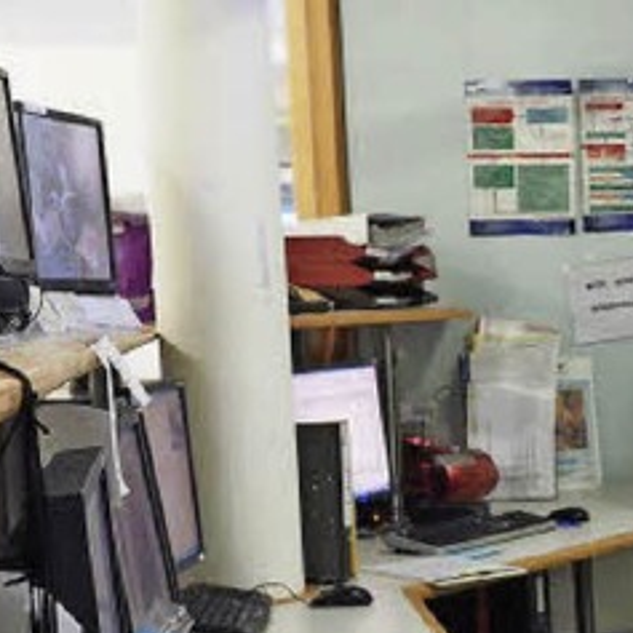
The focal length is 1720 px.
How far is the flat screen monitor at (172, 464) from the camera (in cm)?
294.9
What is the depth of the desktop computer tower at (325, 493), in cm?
327.3
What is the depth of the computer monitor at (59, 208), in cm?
278.5
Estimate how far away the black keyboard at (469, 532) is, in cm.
374.4
